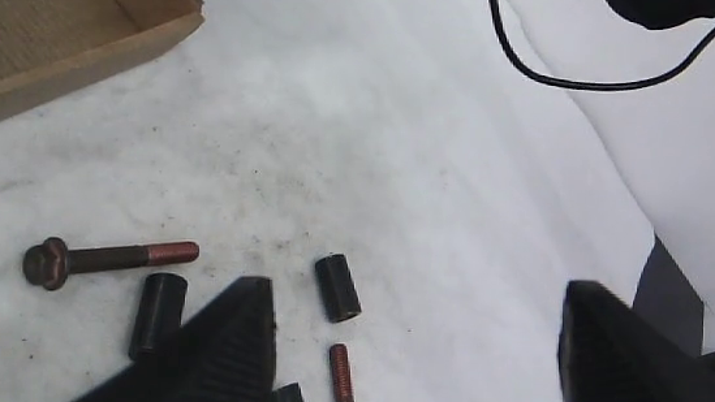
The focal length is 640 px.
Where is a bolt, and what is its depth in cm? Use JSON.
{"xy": [50, 263], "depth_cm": 24.3}
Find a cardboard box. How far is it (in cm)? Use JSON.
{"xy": [90, 0], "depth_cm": 33.2}
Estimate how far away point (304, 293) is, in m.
0.342
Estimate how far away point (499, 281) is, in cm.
48.2
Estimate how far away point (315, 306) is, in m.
0.344
